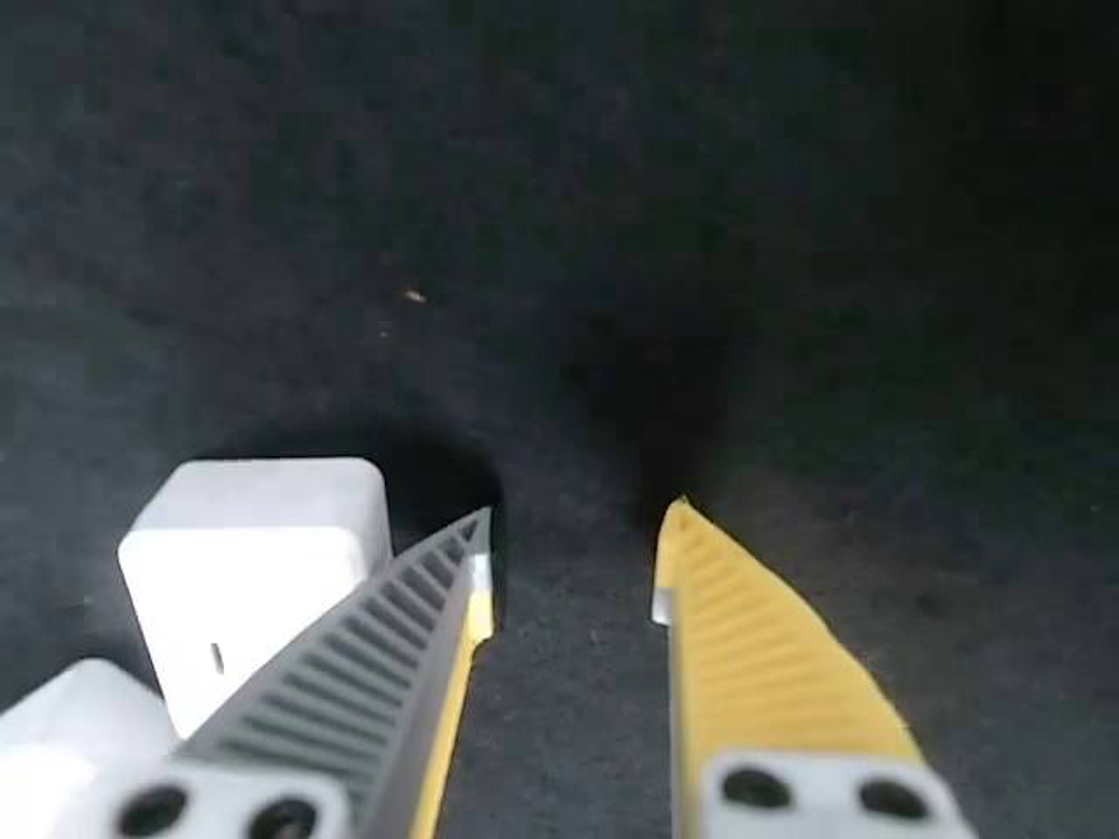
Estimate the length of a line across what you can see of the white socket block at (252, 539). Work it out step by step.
Physical span: about 4.6 cm
Edge pixels: (143, 636), (345, 459)
Apparent span = sqrt((345 - 143)^2 + (636 - 459)^2) = 269 px
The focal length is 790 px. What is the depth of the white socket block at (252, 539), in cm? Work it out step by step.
Depth = focal length * physical span / apparent span = 790 * 4.6 / 269 = 13.5 cm
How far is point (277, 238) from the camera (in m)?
0.126
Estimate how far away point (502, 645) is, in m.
0.158
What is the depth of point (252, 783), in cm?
7.4
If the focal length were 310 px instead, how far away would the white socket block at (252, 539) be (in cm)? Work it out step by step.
Depth = focal length * physical span / apparent span = 310 * 4.6 / 269 = 5.3 cm
